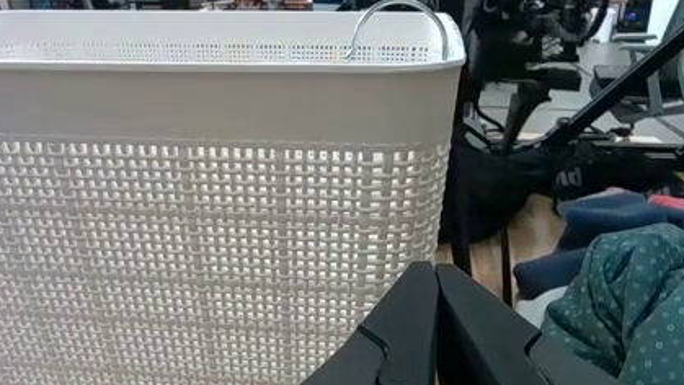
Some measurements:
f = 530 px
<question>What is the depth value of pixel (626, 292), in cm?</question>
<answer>33.4 cm</answer>
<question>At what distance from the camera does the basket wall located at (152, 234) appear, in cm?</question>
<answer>20.5 cm</answer>
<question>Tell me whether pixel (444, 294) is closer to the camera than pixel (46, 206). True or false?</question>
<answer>true</answer>
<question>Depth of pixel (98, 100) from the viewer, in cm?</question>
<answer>18.2 cm</answer>
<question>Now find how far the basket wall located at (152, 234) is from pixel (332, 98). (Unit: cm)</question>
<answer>9.0 cm</answer>
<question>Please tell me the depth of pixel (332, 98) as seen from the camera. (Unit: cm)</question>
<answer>16.9 cm</answer>
